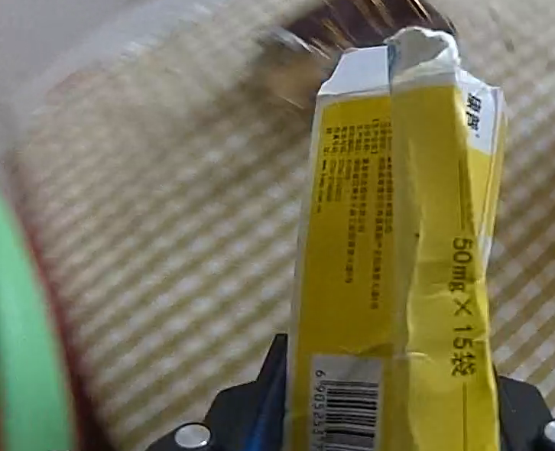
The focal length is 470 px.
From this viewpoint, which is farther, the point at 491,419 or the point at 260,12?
the point at 260,12

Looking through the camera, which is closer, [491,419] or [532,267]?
[491,419]

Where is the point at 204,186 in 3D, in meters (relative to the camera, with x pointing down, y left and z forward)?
(-0.015, 0.030, 0.190)

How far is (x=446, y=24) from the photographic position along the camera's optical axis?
190mm

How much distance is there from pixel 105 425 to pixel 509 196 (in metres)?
0.179

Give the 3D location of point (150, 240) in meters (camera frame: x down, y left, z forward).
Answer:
(0.006, 0.051, 0.185)

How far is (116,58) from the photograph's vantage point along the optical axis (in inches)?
9.05

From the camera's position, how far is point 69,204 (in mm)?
199

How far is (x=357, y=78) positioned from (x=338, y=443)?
0.249ft

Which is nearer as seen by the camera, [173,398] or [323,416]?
[323,416]

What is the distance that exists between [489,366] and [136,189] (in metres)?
0.163

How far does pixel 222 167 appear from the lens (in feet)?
0.629

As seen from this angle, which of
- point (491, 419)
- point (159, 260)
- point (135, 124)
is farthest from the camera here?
point (135, 124)

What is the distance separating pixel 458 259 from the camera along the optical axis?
0.240 ft

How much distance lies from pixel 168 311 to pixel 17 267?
6.2 centimetres

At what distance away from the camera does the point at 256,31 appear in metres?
0.218

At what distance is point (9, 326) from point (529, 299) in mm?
186

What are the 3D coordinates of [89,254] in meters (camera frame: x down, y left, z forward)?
(0.012, 0.080, 0.187)

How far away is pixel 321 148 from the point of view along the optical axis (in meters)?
0.098

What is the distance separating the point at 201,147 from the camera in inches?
7.76

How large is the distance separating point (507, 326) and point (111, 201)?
16.6cm

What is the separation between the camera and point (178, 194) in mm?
190

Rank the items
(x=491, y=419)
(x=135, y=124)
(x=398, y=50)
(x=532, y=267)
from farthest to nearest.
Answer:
(x=135, y=124) → (x=532, y=267) → (x=398, y=50) → (x=491, y=419)
